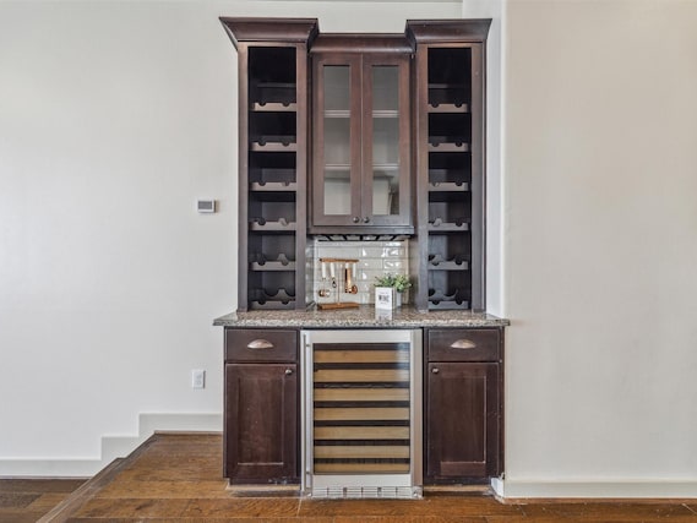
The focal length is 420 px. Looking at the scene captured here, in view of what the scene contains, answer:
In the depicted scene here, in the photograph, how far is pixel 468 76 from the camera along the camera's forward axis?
2450mm

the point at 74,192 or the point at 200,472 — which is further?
the point at 74,192

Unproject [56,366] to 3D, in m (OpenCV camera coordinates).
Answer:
(-1.96, 0.71, 2.91)

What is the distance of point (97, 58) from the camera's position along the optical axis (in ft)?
9.43

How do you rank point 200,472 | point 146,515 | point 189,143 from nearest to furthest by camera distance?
point 146,515 → point 200,472 → point 189,143

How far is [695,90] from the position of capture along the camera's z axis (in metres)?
2.00

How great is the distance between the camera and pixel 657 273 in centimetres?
202

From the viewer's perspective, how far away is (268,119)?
254 centimetres

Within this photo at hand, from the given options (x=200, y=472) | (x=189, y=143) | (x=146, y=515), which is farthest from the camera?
(x=189, y=143)

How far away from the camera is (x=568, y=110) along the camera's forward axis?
2034 mm

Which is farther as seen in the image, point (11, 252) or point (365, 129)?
point (11, 252)

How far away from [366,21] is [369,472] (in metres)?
2.79

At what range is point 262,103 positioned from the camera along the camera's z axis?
8.07ft

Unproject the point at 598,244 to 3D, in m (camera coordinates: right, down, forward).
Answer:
(1.24, -0.08, 2.03)

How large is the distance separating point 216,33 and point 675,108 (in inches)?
109

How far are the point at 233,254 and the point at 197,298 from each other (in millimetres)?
382

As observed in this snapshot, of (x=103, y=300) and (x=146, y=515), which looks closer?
(x=146, y=515)

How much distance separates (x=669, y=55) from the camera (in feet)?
6.59

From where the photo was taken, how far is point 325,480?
2.04 metres

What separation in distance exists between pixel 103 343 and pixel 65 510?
114 cm

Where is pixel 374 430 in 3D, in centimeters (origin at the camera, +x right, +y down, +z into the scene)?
(13, 82, 203)

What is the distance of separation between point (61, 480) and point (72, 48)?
2882 millimetres

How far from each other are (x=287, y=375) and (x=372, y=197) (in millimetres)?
1081
